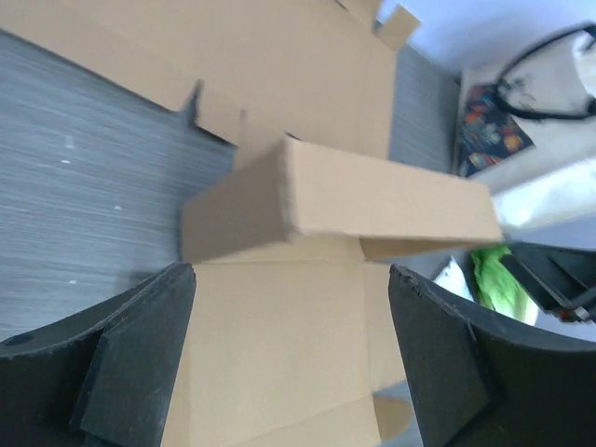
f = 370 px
Depth estimate for pixel [181, 83], please. Measure in millimetres.
Looking through the camera, pixel [181, 83] is about 379 millimetres away.
What is the distance between the camera and pixel [63, 34], in millimetres?
The z-distance from the camera to pixel [63, 34] is 316 millimetres.
what's the real distance pixel [494, 70] to pixel [370, 14]
Measure in millimetres.
A string stretched from pixel [494, 70] to pixel [370, 14] would measure 307 millimetres.
When you look at this photo, can you tell me which of the two, pixel [390, 82] or pixel [107, 169], is positioned farther away from the camera that took it?
Comparing how far pixel [390, 82] and pixel [107, 169] are from the camera, the farther is pixel [390, 82].
